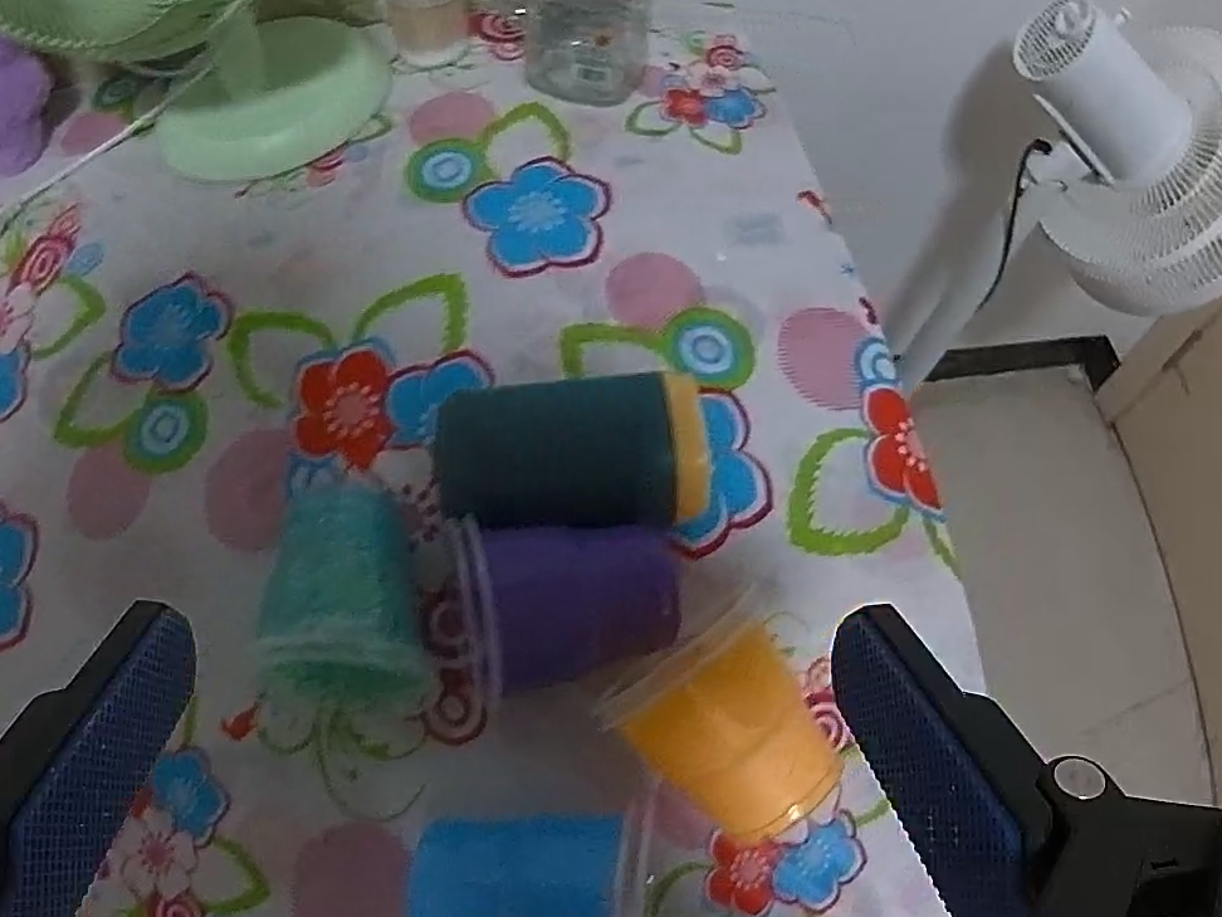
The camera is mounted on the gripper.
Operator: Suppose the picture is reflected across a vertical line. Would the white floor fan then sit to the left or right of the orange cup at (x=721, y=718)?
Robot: left
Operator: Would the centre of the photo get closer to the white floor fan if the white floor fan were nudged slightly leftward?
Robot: yes
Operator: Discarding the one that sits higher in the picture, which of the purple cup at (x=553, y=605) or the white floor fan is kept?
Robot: the purple cup
